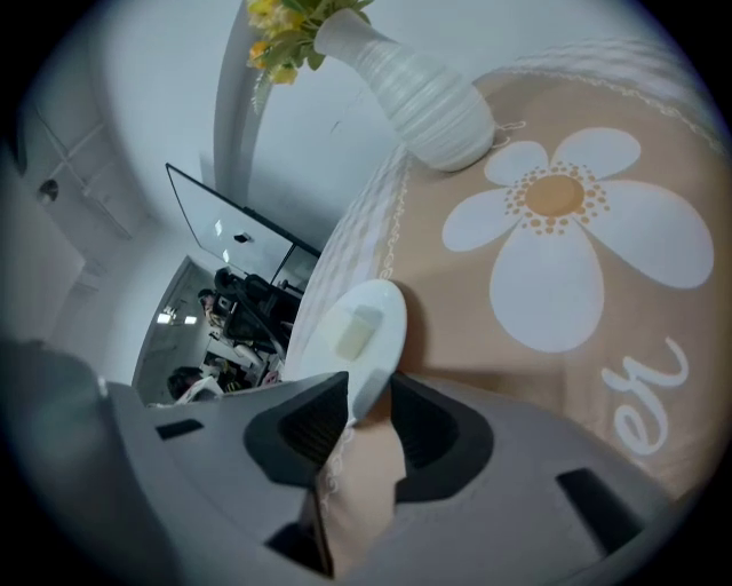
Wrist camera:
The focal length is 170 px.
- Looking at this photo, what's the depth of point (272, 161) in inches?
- ~30 in
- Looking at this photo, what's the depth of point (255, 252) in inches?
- ~45 in
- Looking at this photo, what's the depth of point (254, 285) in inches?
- ~46 in
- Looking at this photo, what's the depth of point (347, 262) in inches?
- ~12 in
